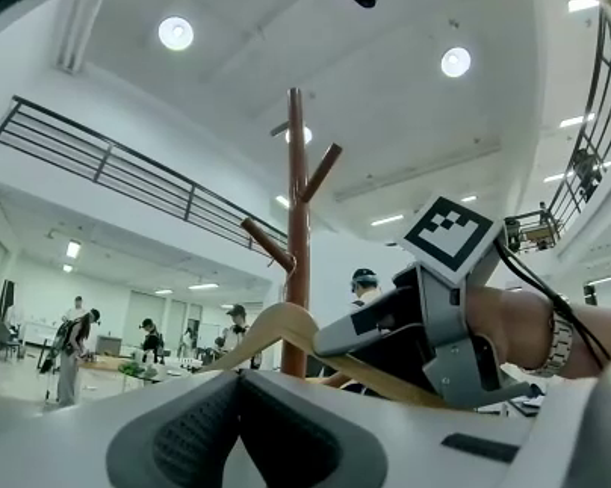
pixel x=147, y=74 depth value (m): 3.14
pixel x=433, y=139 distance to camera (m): 6.40
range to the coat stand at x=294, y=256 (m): 0.33
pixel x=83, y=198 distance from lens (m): 2.16
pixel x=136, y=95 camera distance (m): 3.23
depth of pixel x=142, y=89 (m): 3.32
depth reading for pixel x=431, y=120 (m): 5.76
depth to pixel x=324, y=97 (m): 4.95
